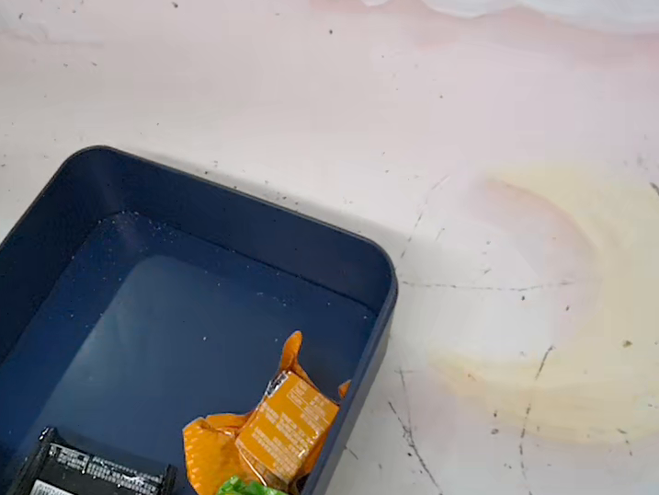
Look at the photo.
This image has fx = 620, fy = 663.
Depth of the surface at (118, 345) from the viewer in mm?
Answer:
318 mm
Estimate how far from the lens the surface at (244, 17) is. Answer in mm.
Answer:
464 mm
distance camera the surface at (35, 324)
Answer in mm.
Answer:
323 mm
What is the Euclidean distance between the surface at (244, 17) and the surface at (132, 108) in mm?
Answer:
106 mm
How far away does the surface at (132, 108) sit from the point where this was shot in mm?
Answer:
417 mm
the surface at (69, 449) further than 600 mm from cam
Answer:
No
What's the depth to the surface at (583, 212) in mm?
Answer:
374 mm
